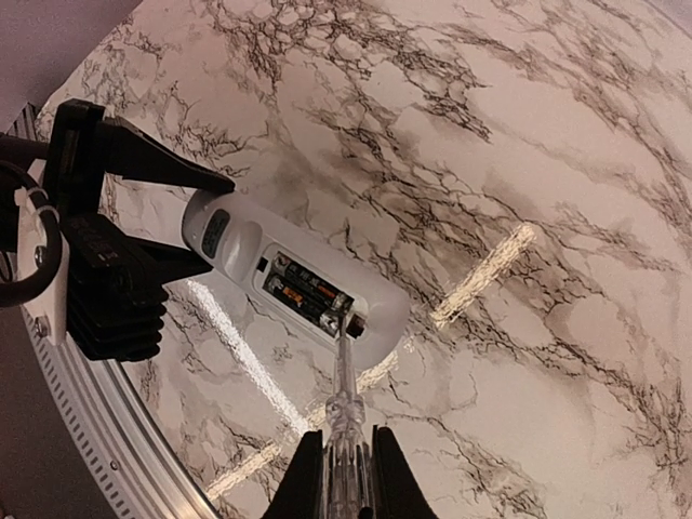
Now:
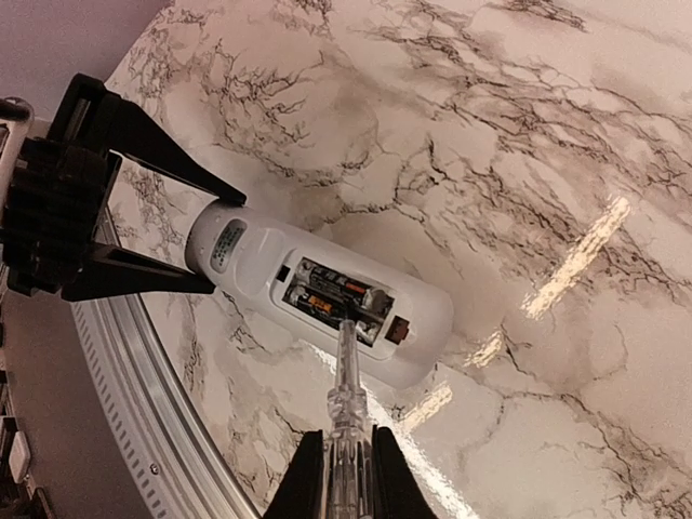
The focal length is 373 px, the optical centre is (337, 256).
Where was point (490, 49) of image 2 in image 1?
[407, 149]
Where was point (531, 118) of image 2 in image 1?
[427, 216]
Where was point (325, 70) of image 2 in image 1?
[269, 143]
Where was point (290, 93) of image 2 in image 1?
[237, 158]
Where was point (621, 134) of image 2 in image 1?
[496, 236]
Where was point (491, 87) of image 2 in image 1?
[401, 185]
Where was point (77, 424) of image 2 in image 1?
[30, 425]
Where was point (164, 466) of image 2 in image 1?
[123, 463]
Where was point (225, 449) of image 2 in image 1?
[178, 448]
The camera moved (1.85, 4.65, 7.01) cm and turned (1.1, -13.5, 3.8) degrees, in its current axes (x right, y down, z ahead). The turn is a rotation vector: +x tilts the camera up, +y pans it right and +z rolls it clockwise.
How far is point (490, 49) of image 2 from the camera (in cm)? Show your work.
Match in image 1: (407, 149)
Lens distortion: too large to triangulate
Depth by eye ≈ 20.0 cm
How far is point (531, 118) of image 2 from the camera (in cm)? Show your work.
Match in image 1: (427, 216)
Lens distortion: too large to triangulate
Depth by eye ≈ 18.3 cm
